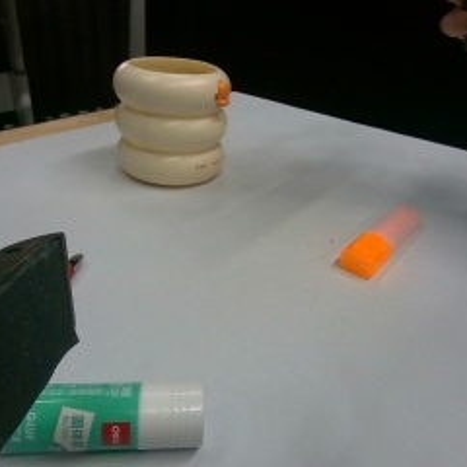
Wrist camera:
- estimated width of the holder: 9.9 cm
- the highlighter at (380, 242) → the holder at (172, 121) length: 19.5 cm
- the glue stick compared to the highlighter, nearer: the glue stick
